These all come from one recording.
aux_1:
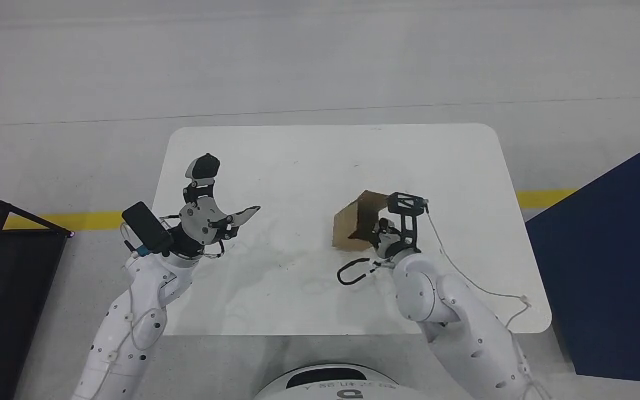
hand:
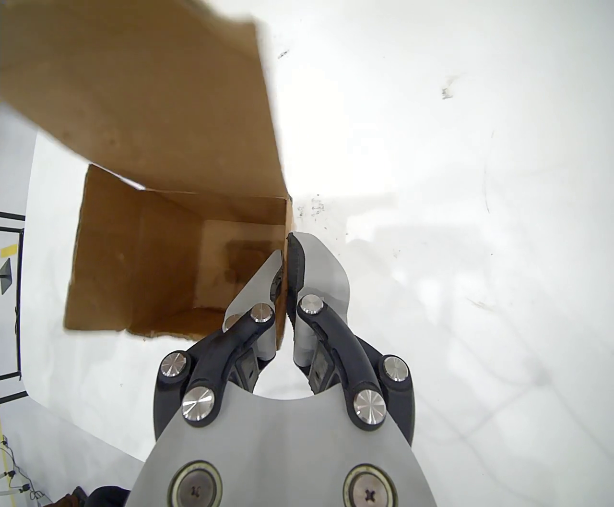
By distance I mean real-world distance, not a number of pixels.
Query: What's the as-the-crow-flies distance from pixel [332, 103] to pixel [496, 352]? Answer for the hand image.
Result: 23.0 centimeters
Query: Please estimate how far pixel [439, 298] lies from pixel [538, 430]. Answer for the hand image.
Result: 10.6 centimeters
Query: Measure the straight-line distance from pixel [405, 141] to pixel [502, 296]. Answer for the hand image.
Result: 13.2 centimeters
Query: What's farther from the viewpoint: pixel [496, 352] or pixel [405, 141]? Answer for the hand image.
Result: pixel [405, 141]
